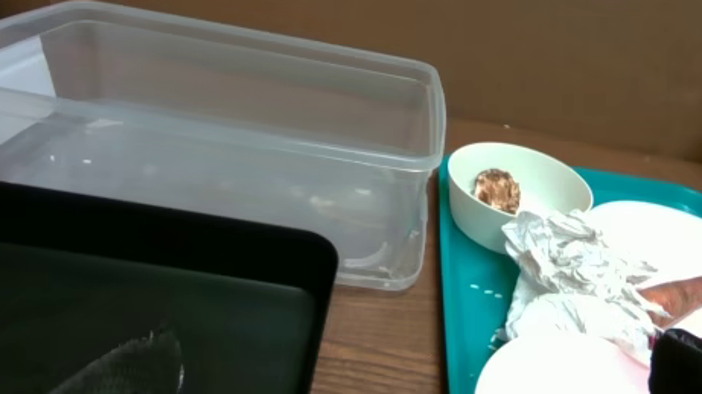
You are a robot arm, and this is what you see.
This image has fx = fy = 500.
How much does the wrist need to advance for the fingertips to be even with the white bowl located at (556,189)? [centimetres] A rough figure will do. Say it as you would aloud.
thirty-one centimetres
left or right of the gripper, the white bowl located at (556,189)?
right
